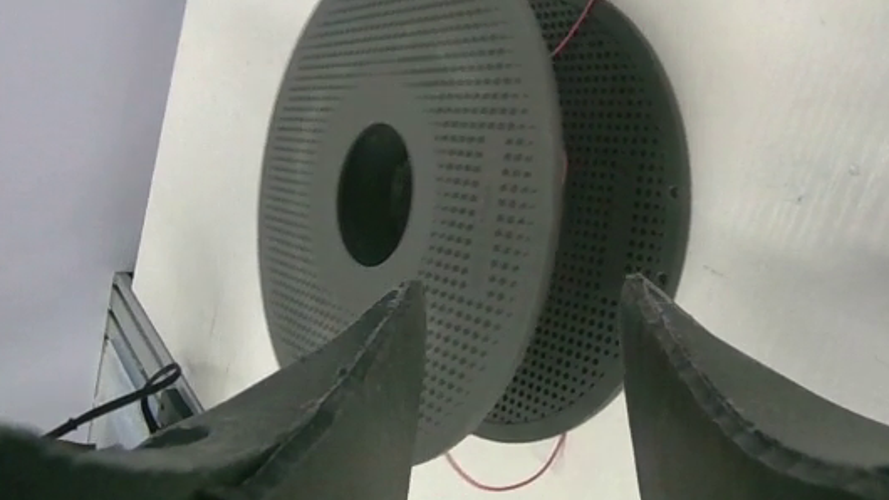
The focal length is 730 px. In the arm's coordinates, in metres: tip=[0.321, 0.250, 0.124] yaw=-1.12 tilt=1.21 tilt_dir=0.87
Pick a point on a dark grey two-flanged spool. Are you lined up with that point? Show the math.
Dark grey two-flanged spool: pixel (624, 138)
Spot straight below the gripper: (782, 296)
Gap right in the image ≈ -0.057 m
Gap up in the image ≈ 0.059 m
Image right, in the arm's axes = (cos(yaw), sin(yaw)) = (cos(-1.12), sin(-1.12)) = (0.436, -0.900)
Image up, in the arm's axes = (-sin(yaw), cos(yaw)) = (0.900, 0.436)
Move = gap right × image right + gap up × image up = -0.057 × (0.436, -0.900) + 0.059 × (0.900, 0.436) = (0.028, 0.077) m
Goal = tip + move = (0.321, 0.250) + (0.028, 0.077) = (0.349, 0.327) m
Length of the move = √(0.028² + 0.077²) = 0.082 m
Lined up (within 0.02 m)? 0.082 ≥ 0.02, so no
